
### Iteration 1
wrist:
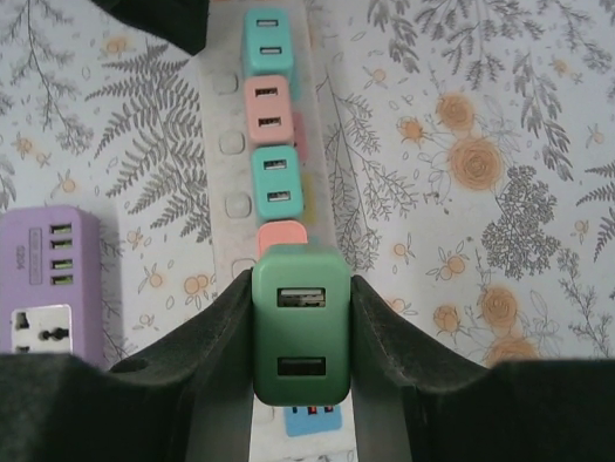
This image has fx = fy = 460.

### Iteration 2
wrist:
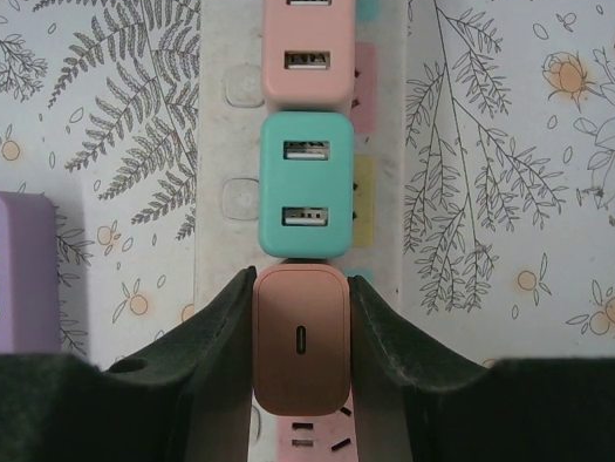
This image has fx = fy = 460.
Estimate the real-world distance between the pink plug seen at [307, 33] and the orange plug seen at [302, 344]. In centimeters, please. roughly 8.4 cm
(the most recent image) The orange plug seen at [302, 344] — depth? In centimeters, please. roughly 12.5 cm
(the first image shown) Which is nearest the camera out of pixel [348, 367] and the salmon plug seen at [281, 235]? pixel [348, 367]
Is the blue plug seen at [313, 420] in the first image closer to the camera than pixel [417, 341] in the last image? no
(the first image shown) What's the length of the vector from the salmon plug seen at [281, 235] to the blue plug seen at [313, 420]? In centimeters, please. roughly 11.6 cm
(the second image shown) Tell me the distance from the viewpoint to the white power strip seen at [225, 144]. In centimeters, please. roughly 16.9 cm
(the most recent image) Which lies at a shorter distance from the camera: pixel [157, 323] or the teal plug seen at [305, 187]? the teal plug seen at [305, 187]
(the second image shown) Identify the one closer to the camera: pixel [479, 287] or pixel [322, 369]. pixel [322, 369]
